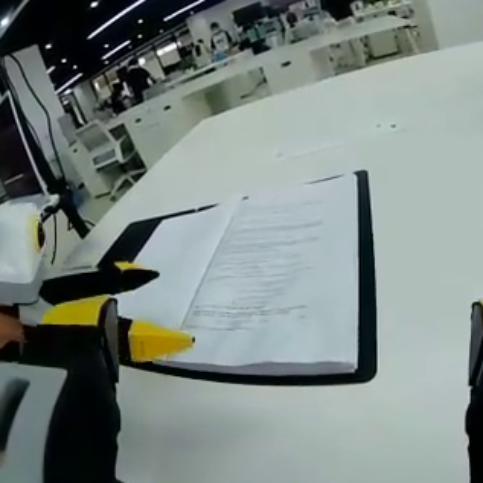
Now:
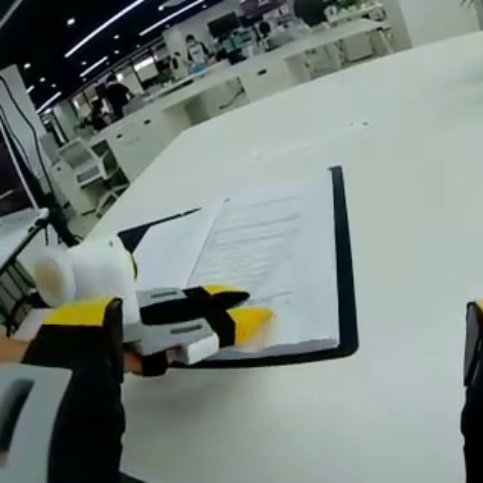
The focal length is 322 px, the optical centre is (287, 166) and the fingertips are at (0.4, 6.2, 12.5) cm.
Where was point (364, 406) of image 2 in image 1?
[379, 435]
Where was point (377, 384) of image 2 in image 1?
[393, 413]
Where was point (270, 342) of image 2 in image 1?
[282, 359]
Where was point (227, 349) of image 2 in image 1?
[237, 363]
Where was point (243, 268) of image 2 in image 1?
[257, 275]
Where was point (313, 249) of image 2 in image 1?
[333, 260]
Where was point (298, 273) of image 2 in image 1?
[317, 286]
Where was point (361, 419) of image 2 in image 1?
[374, 449]
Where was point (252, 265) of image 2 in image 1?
[267, 272]
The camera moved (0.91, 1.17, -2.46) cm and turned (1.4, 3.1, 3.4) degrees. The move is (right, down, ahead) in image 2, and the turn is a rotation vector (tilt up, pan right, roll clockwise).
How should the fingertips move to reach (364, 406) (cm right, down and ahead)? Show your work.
Same point in image 1: (379, 435)
Lens distortion: too large to triangulate
Depth by eye ≈ 17.8 cm
Right of the camera ≈ 5.5 cm
Down from the camera ≈ 17.0 cm
From the fingertips = (right, down, depth) - fingertips = (5.5, 17.0, 17.8) - (0.4, 6.2, 12.5) = (5.1, 10.8, 5.3) cm
Would the fingertips close on that exact spot? no
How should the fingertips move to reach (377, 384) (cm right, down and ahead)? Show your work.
Same point in image 1: (393, 413)
Lens distortion: too large to triangulate
Depth by eye ≈ 19.1 cm
Right of the camera ≈ 6.6 cm
Down from the camera ≈ 16.1 cm
From the fingertips = (right, down, depth) - fingertips = (6.6, 16.1, 19.1) - (0.4, 6.2, 12.5) = (6.2, 9.9, 6.6) cm
Would the fingertips close on that exact spot? no
